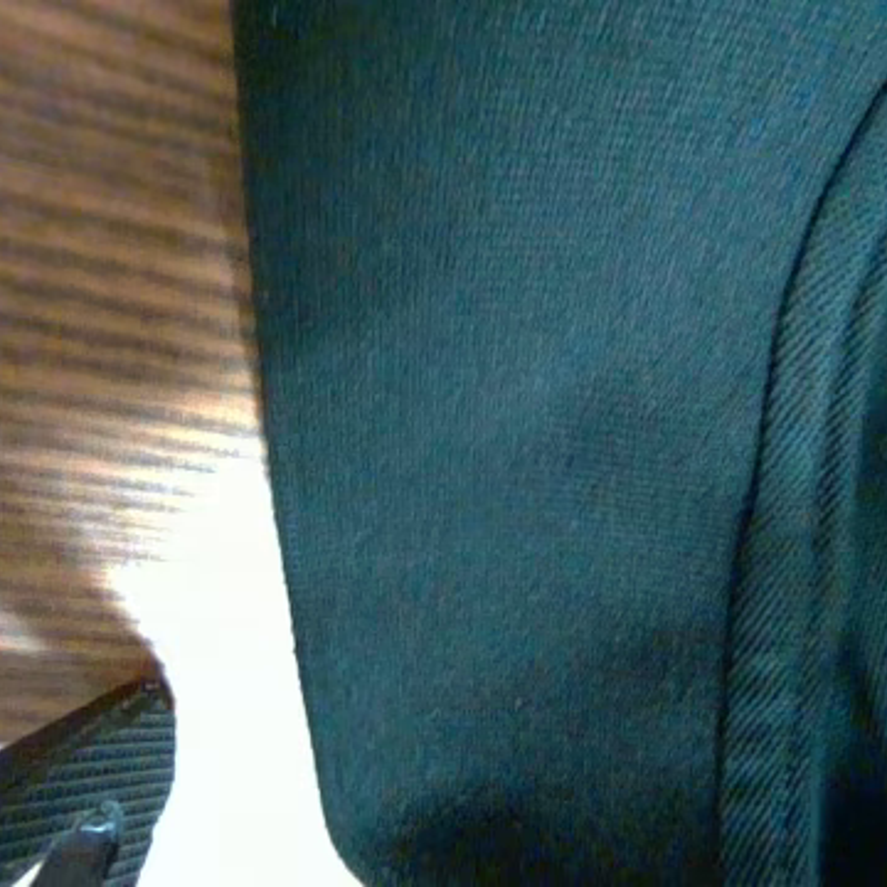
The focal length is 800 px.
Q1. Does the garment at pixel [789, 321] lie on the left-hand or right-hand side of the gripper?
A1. right

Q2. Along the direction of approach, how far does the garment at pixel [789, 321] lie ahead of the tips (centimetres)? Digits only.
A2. 1.3

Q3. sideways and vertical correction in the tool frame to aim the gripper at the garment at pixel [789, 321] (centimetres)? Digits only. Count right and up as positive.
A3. (2.8, 4.6)

